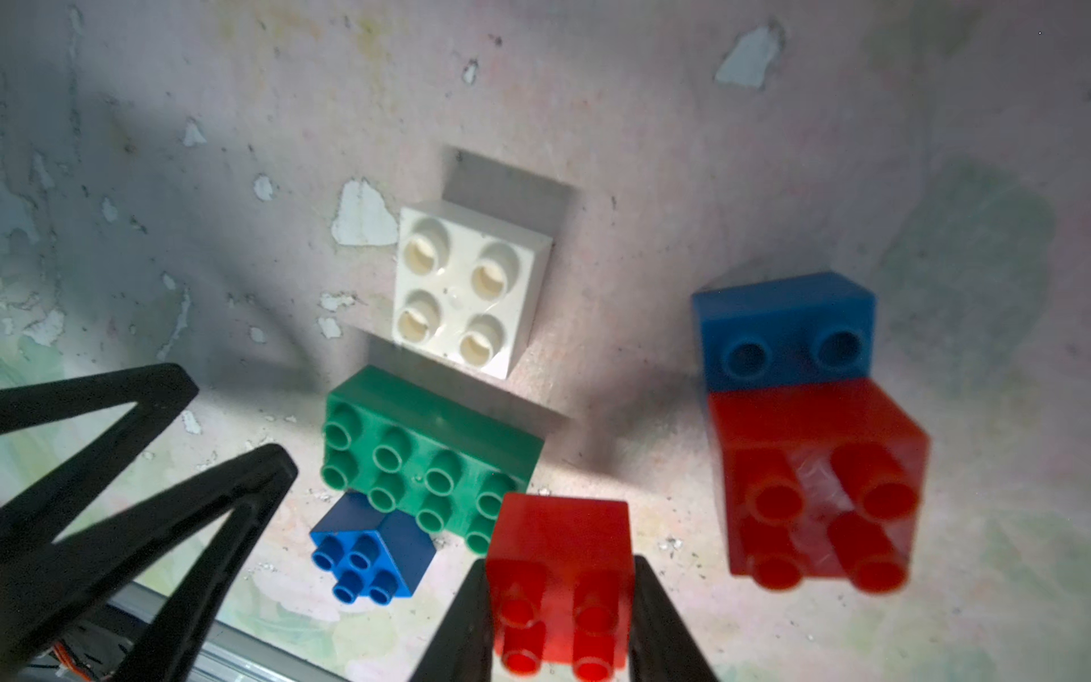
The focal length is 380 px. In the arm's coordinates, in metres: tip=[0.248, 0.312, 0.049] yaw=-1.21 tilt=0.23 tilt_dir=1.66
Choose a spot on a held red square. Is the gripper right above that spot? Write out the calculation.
Held red square: pixel (561, 531)
Spot straight below the gripper: (550, 569)
Gap right in the picture ≈ 0.002 m
Gap up in the picture ≈ 0.012 m
Picture right, in the arm's axes = (cos(yaw), sin(yaw)) = (cos(-1.21), sin(-1.21)) = (0.353, -0.936)
Picture up, in the arm's axes = (-sin(yaw), cos(yaw)) = (0.936, 0.353)
Move = gap right · picture right + gap up · picture up = 0.002 · (0.353, -0.936) + 0.012 · (0.936, 0.353) = (0.012, 0.002) m
New position = tip + move = (0.248, 0.312) + (0.012, 0.002) = (0.260, 0.314) m
Distance to move = √(0.012² + 0.002²) = 0.012 m
Lined up (within 0.02 m)? 0.012 < 0.02, so yes
